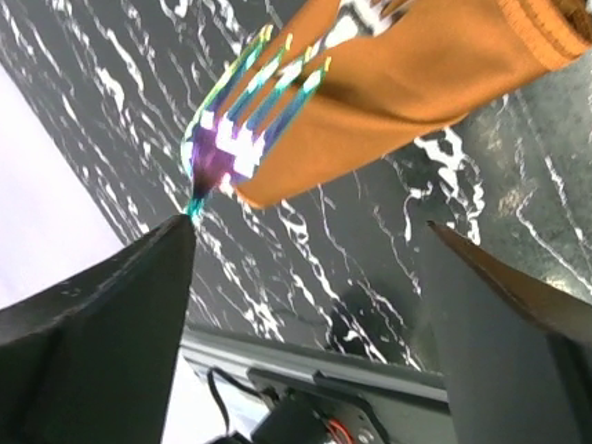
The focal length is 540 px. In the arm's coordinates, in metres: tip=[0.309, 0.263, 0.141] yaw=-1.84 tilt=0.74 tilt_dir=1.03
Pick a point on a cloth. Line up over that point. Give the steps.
Cloth: pixel (498, 18)
Spot straight below the gripper: (488, 81)
Gap right in the picture ≈ 0.000 m
Gap up in the picture ≈ 0.027 m
Picture right, in the arm's axes = (cos(yaw), sin(yaw)) = (cos(-1.84), sin(-1.84)) = (-0.266, -0.964)
Picture up, in the arm's axes = (-sin(yaw), cos(yaw)) = (0.964, -0.266)
Move = gap right × picture right + gap up × picture up = 0.000 × (-0.266, -0.964) + 0.027 × (0.964, -0.266) = (0.026, -0.007) m
Target = tip + move = (0.309, 0.263) + (0.026, -0.007) = (0.335, 0.256) m
Distance to move = √(0.026² + (-0.007)²) = 0.027 m
Lined up to begin with (within 0.02 m)? 0.027 ≥ 0.02, so no
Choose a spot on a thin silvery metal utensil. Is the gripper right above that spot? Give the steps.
Thin silvery metal utensil: pixel (225, 145)
Spot straight below the gripper: (488, 81)
Gap right in the picture ≈ -0.025 m
Gap up in the picture ≈ 0.021 m (measured parallel to the ground, though from here the point appears below the landing spot)
Picture right, in the arm's axes = (cos(yaw), sin(yaw)) = (cos(-1.84), sin(-1.84)) = (-0.266, -0.964)
Picture up, in the arm's axes = (-sin(yaw), cos(yaw)) = (0.964, -0.266)
Move = gap right × picture right + gap up × picture up = -0.025 × (-0.266, -0.964) + 0.021 × (0.964, -0.266) = (0.027, 0.019) m
Target = tip + move = (0.309, 0.263) + (0.027, 0.019) = (0.336, 0.282) m
Distance to move = √(0.027² + 0.019²) = 0.033 m
Lined up (within 0.02 m)? 0.033 ≥ 0.02, so no
